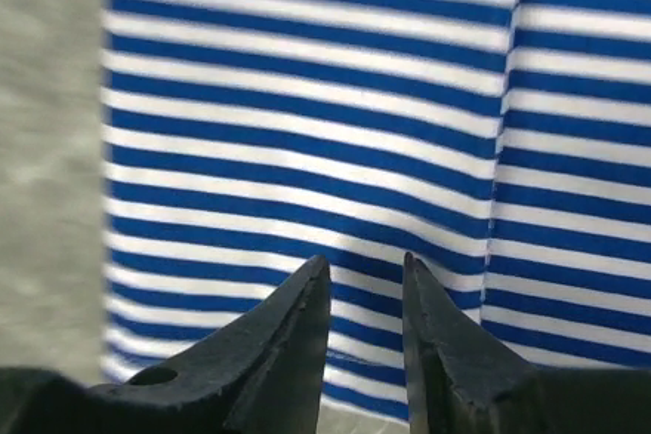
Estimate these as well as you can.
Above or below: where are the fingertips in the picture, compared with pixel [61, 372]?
above
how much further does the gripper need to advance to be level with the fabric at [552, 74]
0.032 m
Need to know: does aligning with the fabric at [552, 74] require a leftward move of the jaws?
no
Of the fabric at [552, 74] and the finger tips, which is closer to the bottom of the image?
the finger tips
